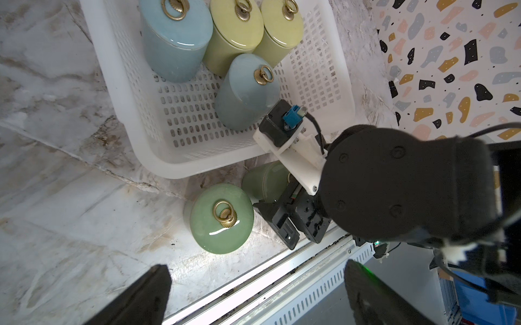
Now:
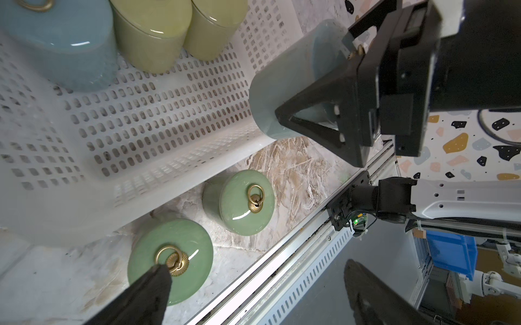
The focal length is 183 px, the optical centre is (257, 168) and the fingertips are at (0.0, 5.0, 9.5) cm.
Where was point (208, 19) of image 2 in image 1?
[273, 40]
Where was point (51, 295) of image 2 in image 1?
[121, 232]
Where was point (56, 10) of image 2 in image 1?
[183, 21]
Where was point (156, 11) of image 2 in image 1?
[239, 30]
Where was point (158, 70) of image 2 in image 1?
[225, 74]
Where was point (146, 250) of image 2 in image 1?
[206, 201]
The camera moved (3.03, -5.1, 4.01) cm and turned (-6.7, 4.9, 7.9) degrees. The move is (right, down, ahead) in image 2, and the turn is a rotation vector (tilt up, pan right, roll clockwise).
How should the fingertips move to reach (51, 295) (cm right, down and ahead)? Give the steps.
Same point in image 1: (121, 232)
Lens distortion: small
With the camera's turn undone = (121, 232) rotated by (6.7, -4.9, -7.9) degrees = (111, 232)
Disparity in y = 232 - 295 = -63 px
Pixels from centre = 232 - 168 = 64 px
Depth = (focal length * move down - pixels from centre * move ahead) / disparity = (183 * (-5.1) - 64 * 4.01) / (-63) = (-933.3 - 256.64) / (-63) = -1189.94 / (-63) = 18.9 cm
Right of the camera ~ -21.5 cm
Down from the camera ~ 12.4 cm
From the fingertips = (right, down, depth) - fingertips = (-21.5, 12.4, 18.9) - (0.0, 5.0, 9.5) = (-21.5, 7.4, 9.4) cm
Between the fingers? no
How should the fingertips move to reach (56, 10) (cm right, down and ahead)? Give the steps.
Same point in image 1: (183, 21)
Lens distortion: small
With the camera's turn undone = (183, 21) rotated by (6.7, -4.9, -7.9) degrees = (130, -11)
Disparity in x = 130 - 56 = 74 px
Pixels from centre = 130 - 257 = -127 px
Depth = (focal length * move right - pixels from centre * move ahead) / disparity = (183 * 3.03 - (-127) * 4.01) / 74 = (554.49 - (-509.27)) / 74 = 1063.76 / 74 = 14.4 cm
Right of the camera ~ -15.9 cm
Down from the camera ~ -11.7 cm
From the fingertips = (right, down, depth) - fingertips = (-15.9, -11.7, 14.4) - (0.0, 5.0, 9.5) = (-15.9, -16.7, 4.9) cm
Between the fingers? no
